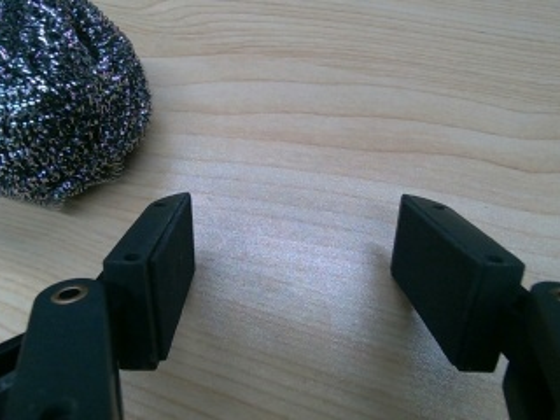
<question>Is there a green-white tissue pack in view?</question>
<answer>No</answer>
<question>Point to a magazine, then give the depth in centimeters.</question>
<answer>Can't see any magazine</answer>
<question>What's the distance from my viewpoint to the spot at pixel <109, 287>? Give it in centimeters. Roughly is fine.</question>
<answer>6</answer>
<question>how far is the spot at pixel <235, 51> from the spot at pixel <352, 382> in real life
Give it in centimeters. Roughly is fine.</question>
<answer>13</answer>
